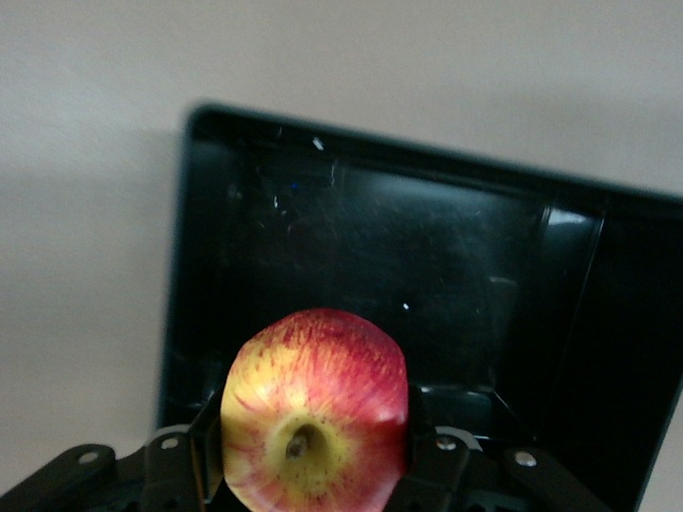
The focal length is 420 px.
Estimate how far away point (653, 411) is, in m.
0.274
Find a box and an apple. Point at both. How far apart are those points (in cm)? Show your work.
Box: at (525, 287), depth ≈ 34.3 cm
Apple: at (314, 405), depth ≈ 12.3 cm
Offset across the image ≈ 16.1 cm
Depth offset = 34.3 − 12.3 = 22.0 cm
Total distance = √(offset across the image² + depth offset²) = √(16.1² + 22.0²) = 27.3 cm
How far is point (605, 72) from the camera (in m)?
0.314
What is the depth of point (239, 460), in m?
0.126
